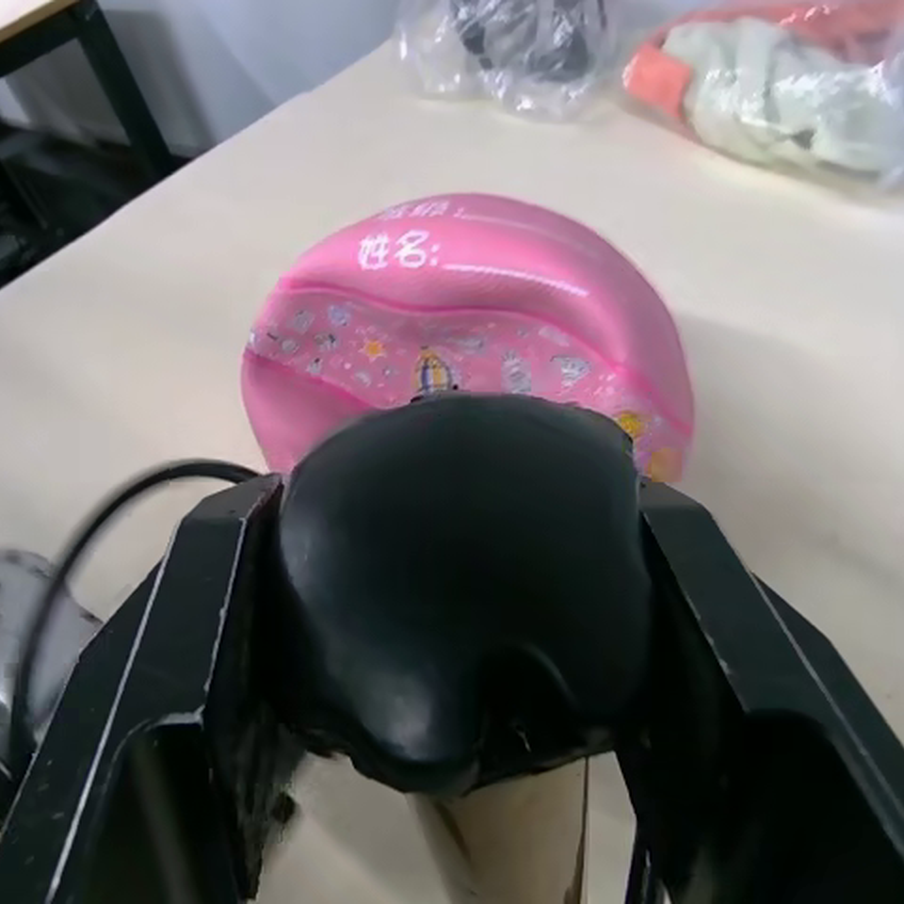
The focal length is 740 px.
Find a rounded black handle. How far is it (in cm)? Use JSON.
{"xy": [454, 573], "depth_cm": 6.3}
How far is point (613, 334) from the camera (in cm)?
23.4
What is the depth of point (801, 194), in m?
0.455
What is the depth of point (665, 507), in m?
0.074
